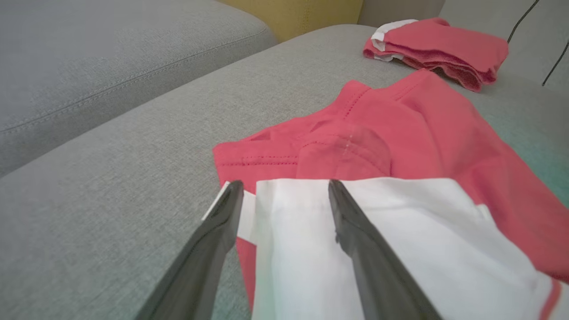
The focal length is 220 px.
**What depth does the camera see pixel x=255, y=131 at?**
16.6 centimeters

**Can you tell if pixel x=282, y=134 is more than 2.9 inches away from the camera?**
yes

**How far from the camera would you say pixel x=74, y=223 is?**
11.4 centimeters

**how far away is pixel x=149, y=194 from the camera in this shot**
12.7 centimeters

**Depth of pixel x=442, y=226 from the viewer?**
10.0 centimeters

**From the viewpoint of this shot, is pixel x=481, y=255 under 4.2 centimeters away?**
no

